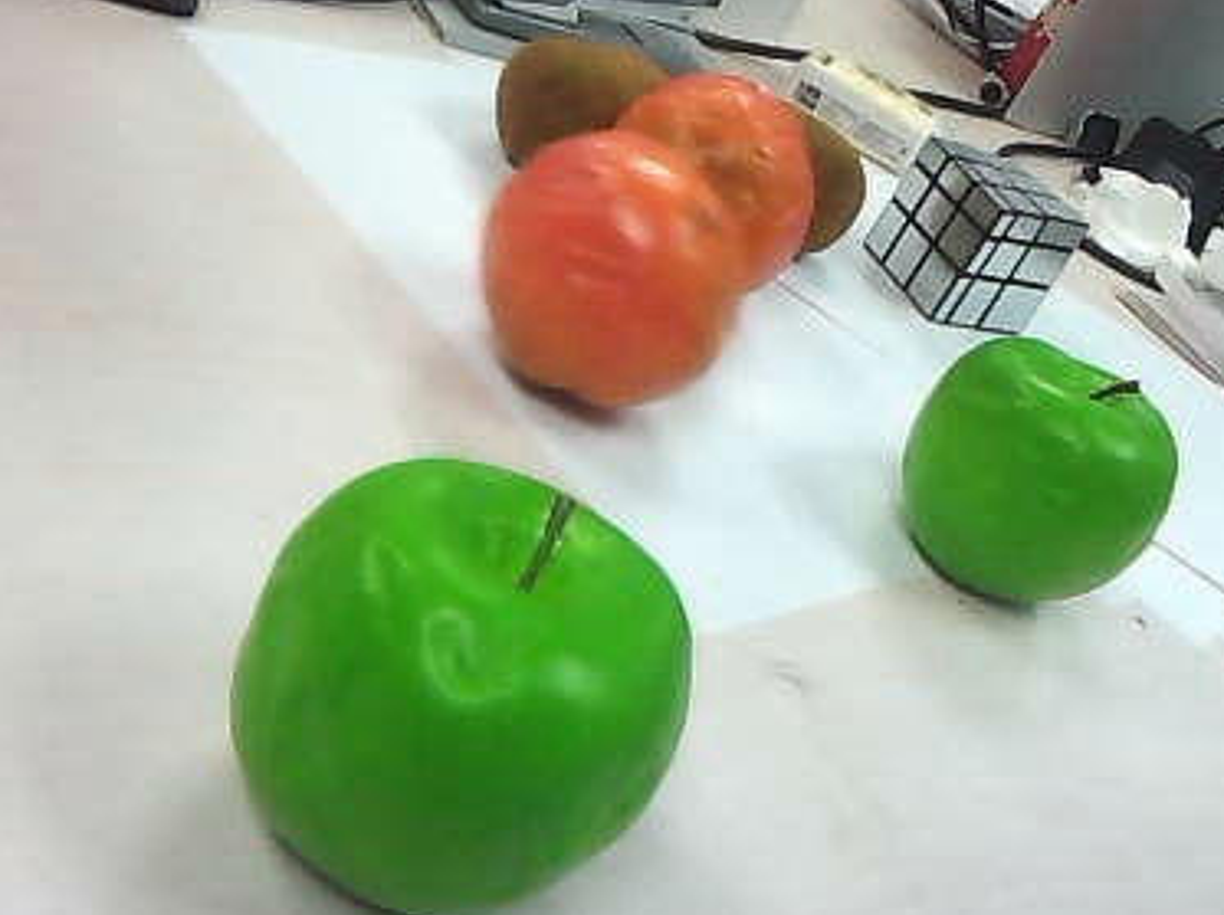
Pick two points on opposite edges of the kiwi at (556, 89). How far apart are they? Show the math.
Real span: about 5.8 cm
Endpoints: (496, 116), (640, 53)
Span in pixels = sqrt((640 - 496)^2 + (116 - 53)^2) = 157 px
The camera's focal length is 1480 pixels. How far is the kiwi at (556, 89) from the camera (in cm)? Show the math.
Depth = focal length * real span / span in pixels = 1480 * 5.8 / 157 = 54.7 cm
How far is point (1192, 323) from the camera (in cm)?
77.8
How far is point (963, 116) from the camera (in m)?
0.95
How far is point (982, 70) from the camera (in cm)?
107.0
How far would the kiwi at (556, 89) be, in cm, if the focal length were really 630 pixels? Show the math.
Depth = focal length * real span / span in pixels = 630 * 5.8 / 157 = 23.3 cm
